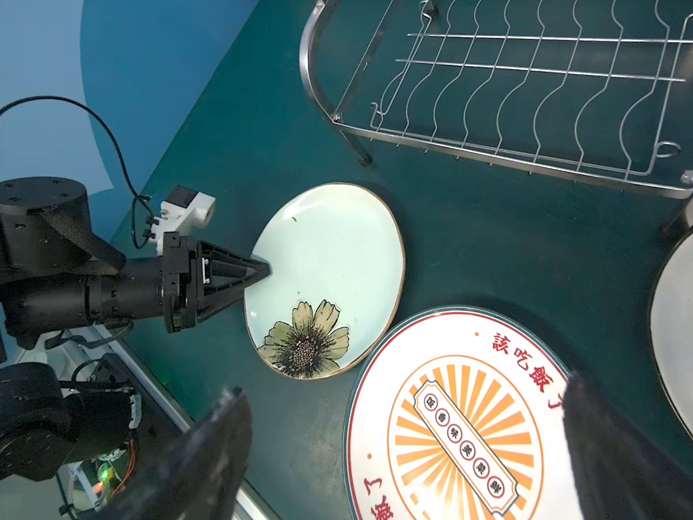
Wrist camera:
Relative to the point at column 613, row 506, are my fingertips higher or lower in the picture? In the picture, the fingertips appear higher than the point at column 613, row 506.
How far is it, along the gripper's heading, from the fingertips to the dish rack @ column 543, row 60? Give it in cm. Approximately 33.9 centimetres.
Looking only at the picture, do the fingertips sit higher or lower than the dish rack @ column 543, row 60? The fingertips are lower in the picture.
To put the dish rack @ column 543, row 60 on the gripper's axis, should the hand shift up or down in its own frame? It's up in the gripper's frame.
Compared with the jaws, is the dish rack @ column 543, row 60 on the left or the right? Right, as far as I can tell.
